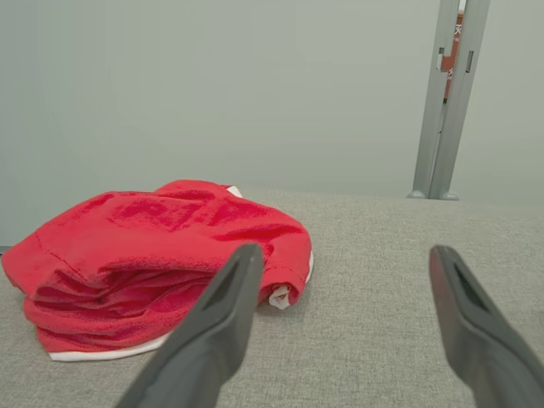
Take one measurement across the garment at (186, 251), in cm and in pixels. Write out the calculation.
Real size ≈ 18.9 cm
Edge pixels: (23, 304), (293, 218)
Size in pixels = √((293 − 23)² + (304 − 218)²) = 283 px
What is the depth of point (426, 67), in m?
0.689
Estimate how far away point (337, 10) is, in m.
0.646
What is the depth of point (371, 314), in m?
0.284
